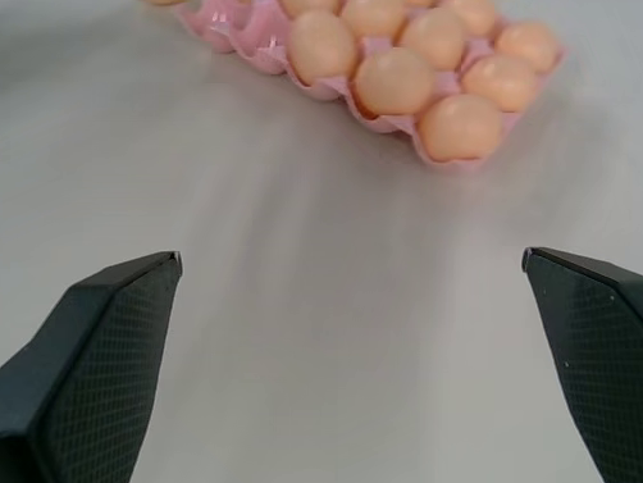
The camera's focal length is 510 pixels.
Behind the spot at pixel [154, 355], at a greater camera distance, sits the spot at pixel [447, 206], by 7.1 inches.
As far as I can tell, the spot at pixel [382, 247] is 9.9 inches from the camera.
The camera sees the spot at pixel [282, 304] at a depth of 9.0 inches.
Depth comparison of the spot at pixel [469, 54] and the spot at pixel [633, 391]: the farther is the spot at pixel [469, 54].
The distance between the lens and the carton at pixel [229, 22] is 12.8 inches.
Measured from the camera, the spot at pixel [578, 349] is 3.3 inches away.
Going straight from the carton at pixel [229, 22] to the spot at pixel [633, 391] covers 12.6 inches.
From the spot at pixel [282, 304] to the spot at pixel [447, 206] it is 4.1 inches.
